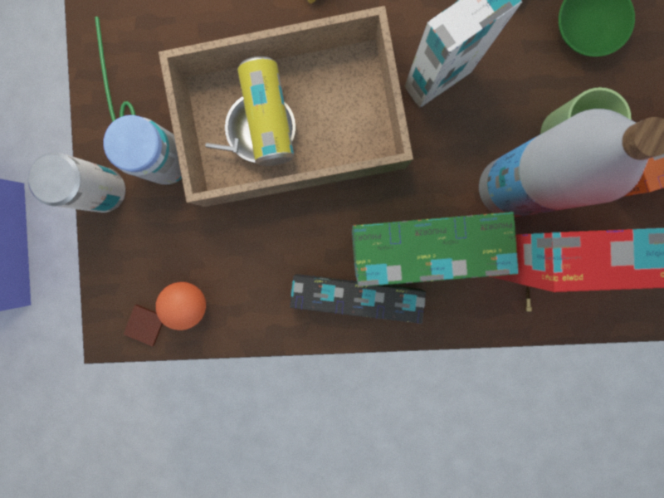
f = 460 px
dist the hex key near <225, 147> to the box near <456, 45> (centimeters) ... 33
3D distance between the bottle near <573, 164> and the bowl near <596, 25> (centimeters) ... 38
closest to lens, the box near <456, 45> or the hex key near <225, 147> ... box
proximity winner the spot at <250, 59> vs the bottle near <573, 164> ... bottle near <573, 164>
nearest to cam (the bowl near <596, 25>|the spot at <281, 359>) ... bowl near <596, 25>
estimated depth of the spot at <404, 290> (centimeters) ... 63
